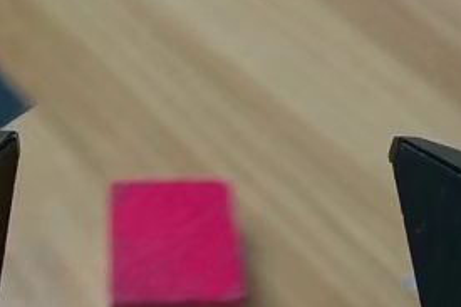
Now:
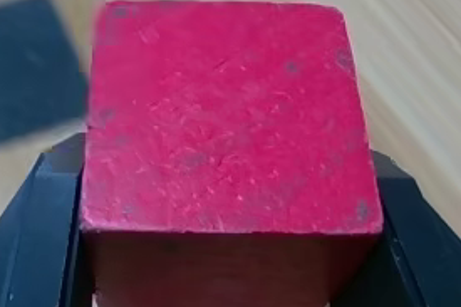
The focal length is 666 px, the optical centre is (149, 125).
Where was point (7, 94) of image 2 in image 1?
out of view
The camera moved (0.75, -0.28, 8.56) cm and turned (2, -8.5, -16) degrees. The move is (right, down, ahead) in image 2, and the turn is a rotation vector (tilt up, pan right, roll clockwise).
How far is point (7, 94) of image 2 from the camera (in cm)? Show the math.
Match in image 1: out of view, so can't triangulate
Estimated depth ~ 19.1 cm
